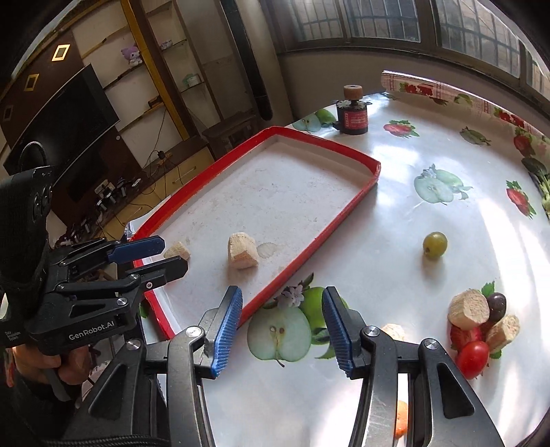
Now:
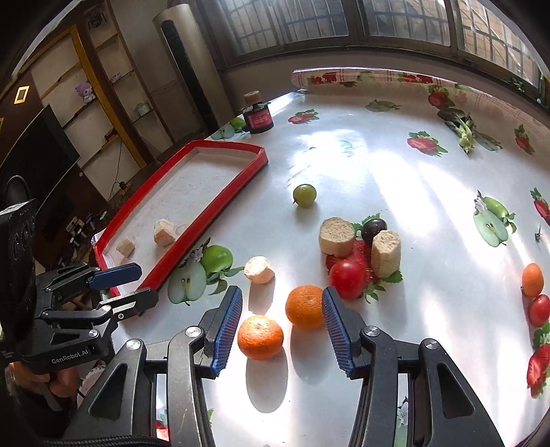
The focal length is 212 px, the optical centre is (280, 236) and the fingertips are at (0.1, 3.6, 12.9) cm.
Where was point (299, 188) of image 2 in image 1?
[432, 237]
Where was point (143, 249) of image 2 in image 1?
[204, 263]
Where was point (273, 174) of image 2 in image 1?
[384, 199]
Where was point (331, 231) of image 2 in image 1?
[471, 307]
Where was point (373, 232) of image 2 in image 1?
[496, 311]
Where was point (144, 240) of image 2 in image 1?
[207, 252]
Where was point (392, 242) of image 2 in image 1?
[515, 328]
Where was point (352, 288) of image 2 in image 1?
[478, 370]
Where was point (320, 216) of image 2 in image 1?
[447, 274]
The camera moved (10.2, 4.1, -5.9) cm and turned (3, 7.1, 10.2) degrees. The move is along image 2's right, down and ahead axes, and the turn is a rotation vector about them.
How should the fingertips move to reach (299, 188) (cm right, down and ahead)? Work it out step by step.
Match in image 1: (432, 237)
Lens distortion: too large to triangulate
Depth by eye ≈ 23.8 cm
Right of the camera = (x - centre x) × depth / focal length = (299 - 280) × 23.8 / 212 = 2.1 cm
Down from the camera = (y - centre y) × depth / focal length = (188 - 236) × 23.8 / 212 = -5.4 cm
Offset = (right, down, depth) - fingertips = (2.1, -5.4, 23.8) - (0.1, 3.6, 12.9) = (2.0, -9.0, 10.9) cm
Between the fingers? no
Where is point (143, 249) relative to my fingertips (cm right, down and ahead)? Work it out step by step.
Match in image 1: (204, 263)
Lens distortion: significant, but it mostly cancels in the depth
With the camera's turn undone = (204, 263) rotated by (-3, -7.1, -10.2) degrees = (180, 292)
Shift in y = 292 - 249 = 43 px
Pixels from centre = 292 - 236 = 56 px
Depth = (focal length × move down - pixels from centre × move ahead) / shift = (212 × 4.1 - 56 × (-5.9)) / 43 = (869.2 - (-330.4)) / 43 = 1199.6 / 43 = 27.9 cm
Right of the camera ≈ -21.3 cm
Down from the camera ≈ 1.9 cm
Offset = (right, down, depth) - fingertips = (-21.3, 1.9, 27.9) - (0.1, 3.6, 12.9) = (-21.4, -1.7, 15.0) cm
Between the fingers? no
